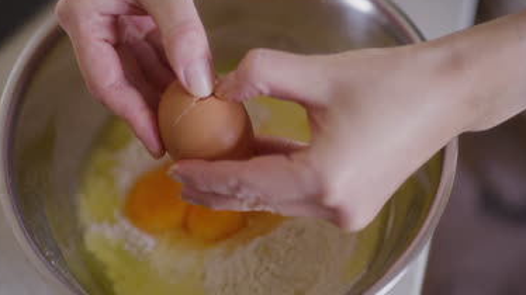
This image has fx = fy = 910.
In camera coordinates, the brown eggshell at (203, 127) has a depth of 17 in.
